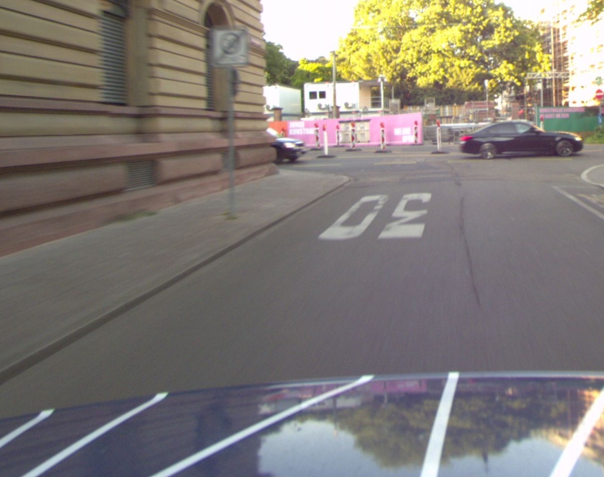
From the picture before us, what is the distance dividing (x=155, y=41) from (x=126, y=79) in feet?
2.81

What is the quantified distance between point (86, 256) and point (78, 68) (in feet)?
9.39

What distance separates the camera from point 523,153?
17084 mm

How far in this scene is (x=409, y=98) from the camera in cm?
5277

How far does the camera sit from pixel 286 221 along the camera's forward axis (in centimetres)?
916

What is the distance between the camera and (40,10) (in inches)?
291

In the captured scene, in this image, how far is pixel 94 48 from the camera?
8.43m

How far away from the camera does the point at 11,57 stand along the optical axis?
7152 millimetres

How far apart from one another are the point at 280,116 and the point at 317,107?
3.42m

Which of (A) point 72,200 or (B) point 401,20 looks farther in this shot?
(B) point 401,20

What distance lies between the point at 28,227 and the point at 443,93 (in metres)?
50.1

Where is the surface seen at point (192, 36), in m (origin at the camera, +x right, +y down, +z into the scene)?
(-2.26, -4.33, 11.00)

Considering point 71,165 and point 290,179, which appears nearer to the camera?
point 71,165

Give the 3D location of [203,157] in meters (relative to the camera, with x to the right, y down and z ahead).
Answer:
(-1.94, -1.78, 11.46)

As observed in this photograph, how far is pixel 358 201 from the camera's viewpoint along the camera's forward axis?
1091 centimetres

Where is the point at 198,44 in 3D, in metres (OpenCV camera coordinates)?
(-2.16, -4.19, 11.07)

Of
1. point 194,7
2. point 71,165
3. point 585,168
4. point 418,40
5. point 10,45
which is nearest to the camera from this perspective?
point 10,45

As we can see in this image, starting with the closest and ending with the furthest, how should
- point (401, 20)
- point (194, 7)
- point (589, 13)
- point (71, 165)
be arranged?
point (71, 165), point (194, 7), point (589, 13), point (401, 20)

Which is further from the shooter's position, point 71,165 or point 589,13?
point 589,13

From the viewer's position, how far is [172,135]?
10.4 meters

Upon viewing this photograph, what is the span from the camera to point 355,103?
44.2m

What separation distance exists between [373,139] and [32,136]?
2659cm

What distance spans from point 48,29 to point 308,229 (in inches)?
180
